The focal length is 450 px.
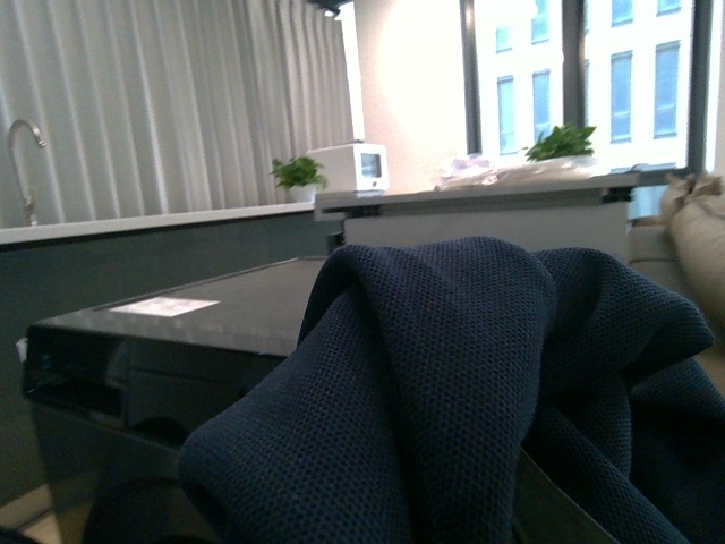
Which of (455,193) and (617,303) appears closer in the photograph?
(617,303)

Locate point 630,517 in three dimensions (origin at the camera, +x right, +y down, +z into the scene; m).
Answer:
(0.045, 0.041, 0.076)

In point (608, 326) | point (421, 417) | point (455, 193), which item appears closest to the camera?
point (421, 417)

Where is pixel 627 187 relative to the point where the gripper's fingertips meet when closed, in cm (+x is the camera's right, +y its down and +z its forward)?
(37.7, -15.4, 55.3)

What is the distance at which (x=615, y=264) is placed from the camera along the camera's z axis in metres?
0.085

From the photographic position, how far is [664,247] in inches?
38.64

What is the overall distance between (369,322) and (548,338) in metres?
0.035

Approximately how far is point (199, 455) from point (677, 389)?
0.318 feet

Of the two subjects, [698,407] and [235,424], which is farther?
[698,407]

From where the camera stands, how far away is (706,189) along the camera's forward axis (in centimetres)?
97.8

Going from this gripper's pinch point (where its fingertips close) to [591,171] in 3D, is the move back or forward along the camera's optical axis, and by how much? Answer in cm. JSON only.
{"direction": "forward", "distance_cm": 59.8}

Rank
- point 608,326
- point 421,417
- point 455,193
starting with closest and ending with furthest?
point 421,417 → point 608,326 → point 455,193

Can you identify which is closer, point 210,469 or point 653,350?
point 210,469

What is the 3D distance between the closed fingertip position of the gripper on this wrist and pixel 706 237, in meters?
0.950

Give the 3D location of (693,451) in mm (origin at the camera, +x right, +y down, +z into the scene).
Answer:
(73, 38, 99)

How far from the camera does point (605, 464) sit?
0.081 meters

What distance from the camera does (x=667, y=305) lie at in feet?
0.271

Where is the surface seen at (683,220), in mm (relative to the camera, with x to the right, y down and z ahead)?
(665, -118, 927)

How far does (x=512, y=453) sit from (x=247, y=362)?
328mm

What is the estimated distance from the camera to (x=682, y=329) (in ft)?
0.277

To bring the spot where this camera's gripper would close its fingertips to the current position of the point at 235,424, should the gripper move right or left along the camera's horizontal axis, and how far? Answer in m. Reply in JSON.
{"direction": "left", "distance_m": 0.027}

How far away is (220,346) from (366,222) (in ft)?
1.784

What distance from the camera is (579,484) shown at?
8.0 centimetres

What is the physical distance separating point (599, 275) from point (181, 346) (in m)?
0.383

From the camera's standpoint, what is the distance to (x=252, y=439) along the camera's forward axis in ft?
0.206

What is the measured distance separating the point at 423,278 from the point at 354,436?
0.088ft

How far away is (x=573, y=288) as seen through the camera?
0.278ft
